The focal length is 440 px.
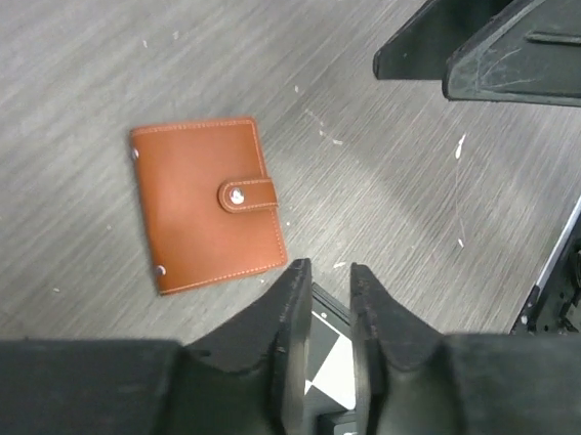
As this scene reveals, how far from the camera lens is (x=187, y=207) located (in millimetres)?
283

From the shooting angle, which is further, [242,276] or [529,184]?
[529,184]

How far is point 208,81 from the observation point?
0.313 meters

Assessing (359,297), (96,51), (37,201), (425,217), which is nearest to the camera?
(359,297)

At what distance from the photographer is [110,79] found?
0.289 meters

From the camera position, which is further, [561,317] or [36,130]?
[561,317]

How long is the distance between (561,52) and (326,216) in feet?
0.661

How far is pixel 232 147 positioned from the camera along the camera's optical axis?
0.976ft

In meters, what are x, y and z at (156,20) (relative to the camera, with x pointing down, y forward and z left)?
(-0.132, 0.305, 0.089)

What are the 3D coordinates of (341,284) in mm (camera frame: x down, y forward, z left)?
(50, 334, -39)

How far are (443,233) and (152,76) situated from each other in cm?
26.0

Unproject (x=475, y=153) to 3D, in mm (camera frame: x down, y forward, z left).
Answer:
(-61, 404, -176)

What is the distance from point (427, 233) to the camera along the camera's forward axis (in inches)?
14.60

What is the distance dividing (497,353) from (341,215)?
1.016 ft

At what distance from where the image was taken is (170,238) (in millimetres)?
278

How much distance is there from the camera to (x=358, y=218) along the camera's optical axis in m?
0.346

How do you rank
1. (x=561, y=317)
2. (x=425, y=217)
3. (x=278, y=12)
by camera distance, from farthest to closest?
(x=561, y=317) > (x=425, y=217) > (x=278, y=12)

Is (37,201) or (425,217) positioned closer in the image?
(37,201)

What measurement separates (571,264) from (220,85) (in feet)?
1.242

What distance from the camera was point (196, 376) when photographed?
3.8cm

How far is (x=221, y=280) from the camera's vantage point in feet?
0.955

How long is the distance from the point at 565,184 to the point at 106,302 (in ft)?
1.474

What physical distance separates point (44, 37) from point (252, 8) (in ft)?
0.456
